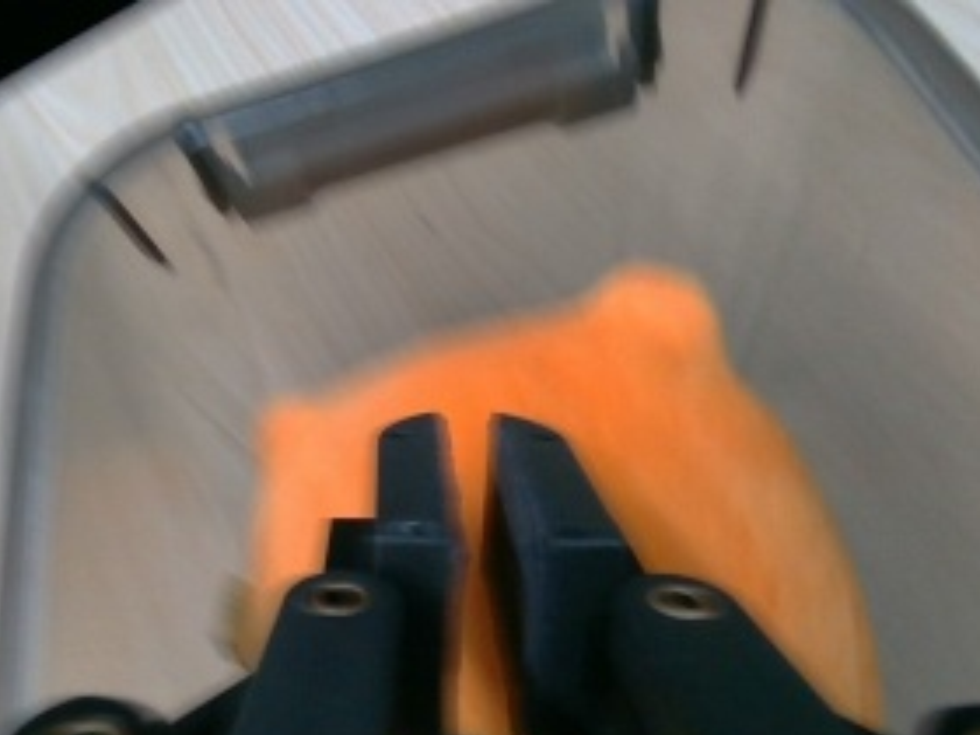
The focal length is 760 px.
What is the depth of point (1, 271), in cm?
34.1
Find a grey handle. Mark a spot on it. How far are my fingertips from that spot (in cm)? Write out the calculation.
Where the fingertips would meet: at (448, 478), depth ≈ 11.2 cm
Grey handle: at (554, 61), depth ≈ 15.4 cm
Forward = object depth - fingertip depth = 15.4 - 11.2 = 4.2 cm
Right of the fingertips ≈ 2.5 cm
Down from the fingertips ≈ -8.2 cm
Straight-line distance = sqrt(forward^2 + right^2 + down^2) = sqrt(4.2^2 + 2.5^2 + (-8.2)^2) = 9.5 cm
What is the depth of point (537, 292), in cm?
27.0
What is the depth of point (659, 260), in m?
0.264
